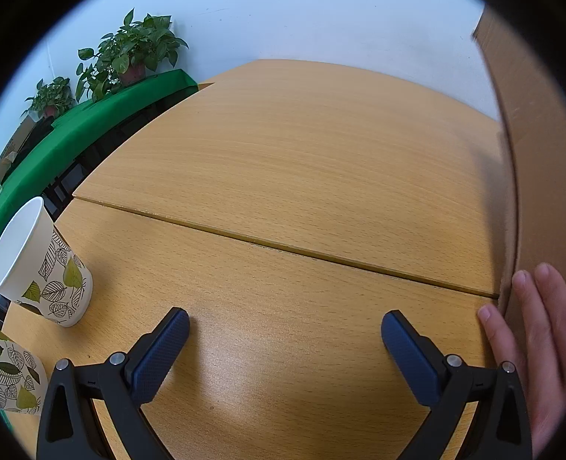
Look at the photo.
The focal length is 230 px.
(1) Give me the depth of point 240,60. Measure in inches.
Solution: Approx. 26.5 in
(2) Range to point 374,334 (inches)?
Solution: Approx. 4.0 in
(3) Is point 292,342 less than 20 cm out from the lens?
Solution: Yes
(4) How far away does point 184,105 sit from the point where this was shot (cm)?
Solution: Approx. 31.8 cm
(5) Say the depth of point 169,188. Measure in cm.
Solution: Approx. 17.3 cm
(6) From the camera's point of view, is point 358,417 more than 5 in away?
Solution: No
